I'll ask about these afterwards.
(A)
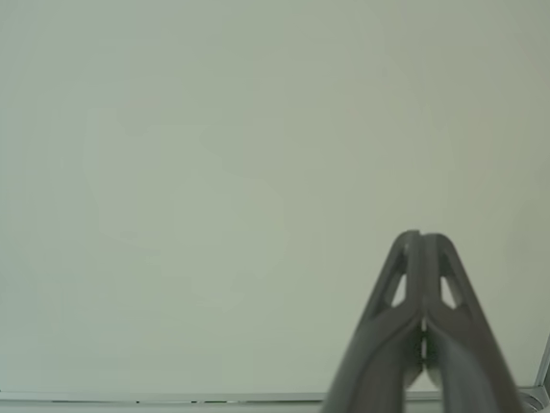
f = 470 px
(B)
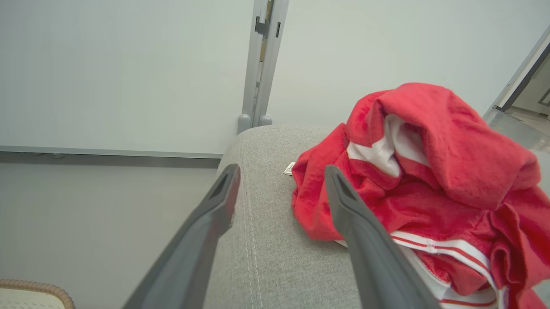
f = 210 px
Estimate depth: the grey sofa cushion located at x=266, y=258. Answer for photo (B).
Around 20.6 centimetres
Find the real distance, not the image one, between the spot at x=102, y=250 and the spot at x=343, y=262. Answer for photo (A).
Around 42.0 centimetres
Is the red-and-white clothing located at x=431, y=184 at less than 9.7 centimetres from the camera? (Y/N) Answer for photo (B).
N
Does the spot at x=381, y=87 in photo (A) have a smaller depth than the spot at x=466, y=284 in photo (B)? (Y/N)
N
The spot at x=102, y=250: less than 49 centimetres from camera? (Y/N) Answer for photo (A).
N
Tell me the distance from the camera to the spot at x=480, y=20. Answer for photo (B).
Around 62.4 centimetres
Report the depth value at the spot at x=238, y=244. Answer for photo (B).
Around 23.1 centimetres
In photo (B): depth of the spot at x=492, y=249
Around 14.9 centimetres
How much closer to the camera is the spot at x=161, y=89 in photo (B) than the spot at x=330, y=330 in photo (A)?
37.6 centimetres
